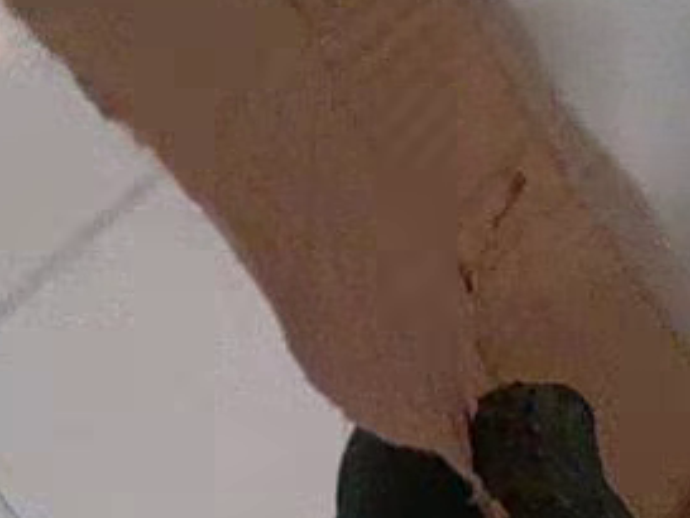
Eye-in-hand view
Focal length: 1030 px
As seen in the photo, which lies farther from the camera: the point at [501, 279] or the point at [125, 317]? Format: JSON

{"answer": "point at [125, 317]"}

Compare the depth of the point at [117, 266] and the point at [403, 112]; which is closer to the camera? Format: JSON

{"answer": "point at [403, 112]"}

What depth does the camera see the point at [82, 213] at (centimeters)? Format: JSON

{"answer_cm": 66.6}

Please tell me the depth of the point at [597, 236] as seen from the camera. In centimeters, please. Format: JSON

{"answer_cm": 14.5}

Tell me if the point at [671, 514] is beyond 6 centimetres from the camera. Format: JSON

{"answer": true}

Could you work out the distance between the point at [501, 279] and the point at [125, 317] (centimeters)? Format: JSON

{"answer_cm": 54.5}

